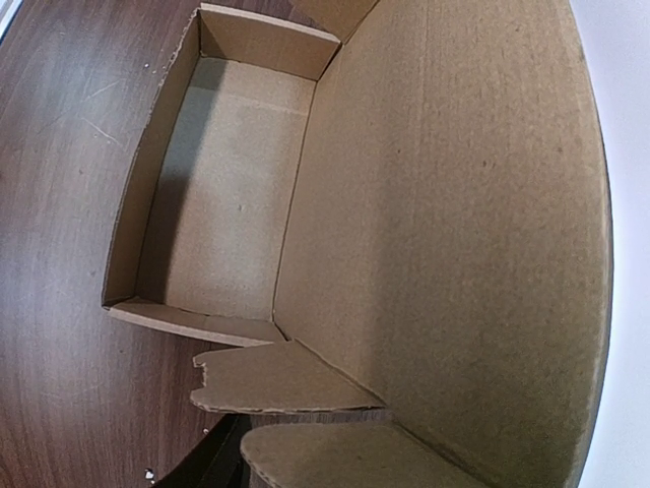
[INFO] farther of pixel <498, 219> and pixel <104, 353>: pixel <104, 353>
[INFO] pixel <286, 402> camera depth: 0.09 m
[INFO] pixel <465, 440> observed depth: 0.06 m
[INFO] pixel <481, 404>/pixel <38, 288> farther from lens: pixel <38, 288>
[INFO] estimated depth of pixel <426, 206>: 0.09 m
